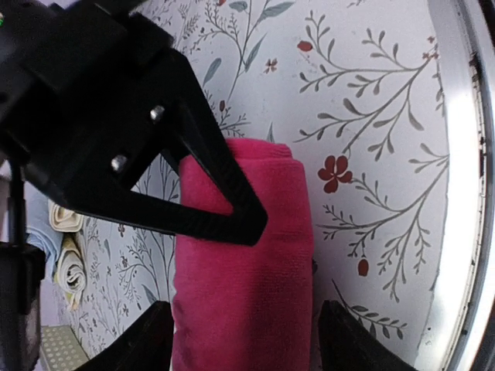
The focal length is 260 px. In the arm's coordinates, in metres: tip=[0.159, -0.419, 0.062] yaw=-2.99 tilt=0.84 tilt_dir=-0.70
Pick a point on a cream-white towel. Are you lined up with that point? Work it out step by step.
Cream-white towel: pixel (71, 274)
Spot straight below the gripper: (245, 315)
Gap right in the image ≈ -0.333 m
Gap up in the image ≈ -0.047 m (measured parallel to the ground, though from here the point appears above the landing spot)
Image right, in the arm's axes = (cos(yaw), sin(yaw)) = (cos(-2.99), sin(-2.99)) = (-0.989, -0.151)
Image up, in the arm's axes = (-sin(yaw), cos(yaw)) = (0.151, -0.989)
Move = gap right × image right + gap up × image up = -0.333 × (-0.989, -0.151) + (-0.047) × (0.151, -0.989) = (0.322, 0.097) m
Target = tip + move = (0.159, -0.419) + (0.322, 0.097) = (0.481, -0.322) m
Distance to move = √(0.322² + 0.097²) = 0.336 m
Lined up (within 0.02 m)? 0.336 ≥ 0.02, so no
